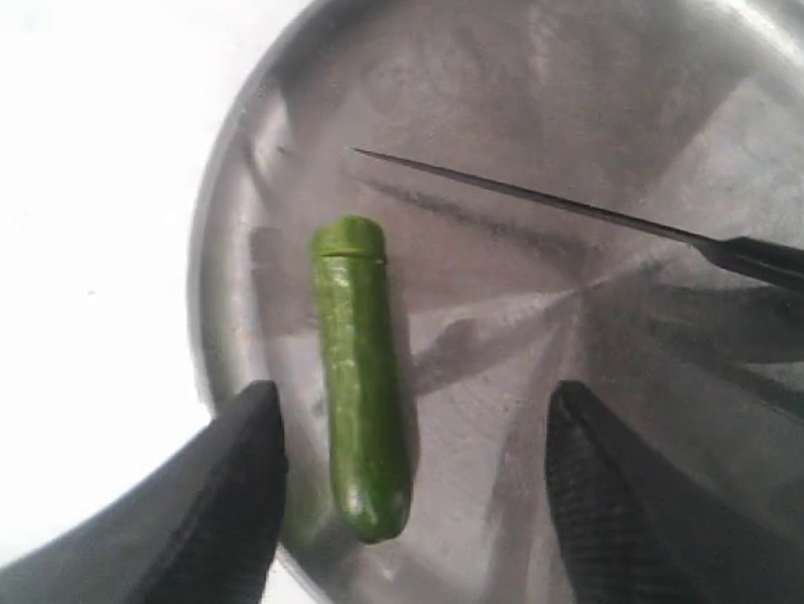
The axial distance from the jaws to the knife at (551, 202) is 13.9 centimeters.
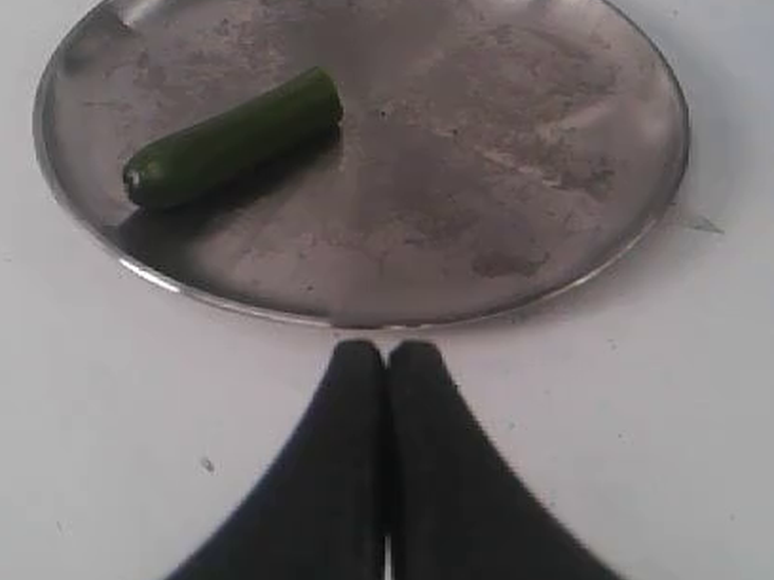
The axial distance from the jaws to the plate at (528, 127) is 26.3 centimeters.
